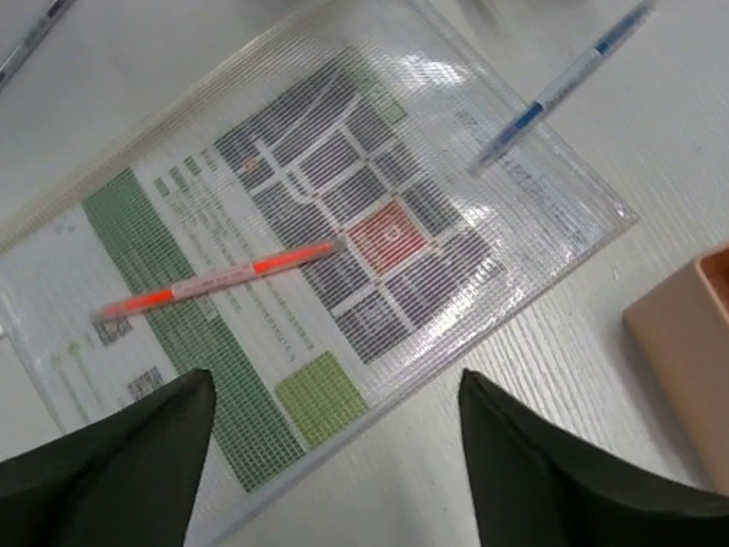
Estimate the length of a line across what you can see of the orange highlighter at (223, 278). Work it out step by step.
Physical size ≈ 15.3 cm
Edge pixels: (94, 315), (344, 244)
Size in pixels = sqrt((344 - 94)^2 + (315 - 244)^2) = 260 px
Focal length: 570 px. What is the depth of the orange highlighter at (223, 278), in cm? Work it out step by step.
Depth = focal length * physical size / size in pixels = 570 * 15.3 / 260 = 33.5 cm
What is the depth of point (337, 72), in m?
0.345
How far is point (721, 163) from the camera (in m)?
0.305
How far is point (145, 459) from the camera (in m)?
0.104
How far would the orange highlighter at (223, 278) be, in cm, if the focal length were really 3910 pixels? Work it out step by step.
Depth = focal length * physical size / size in pixels = 3910 * 15.3 / 260 = 230.1 cm
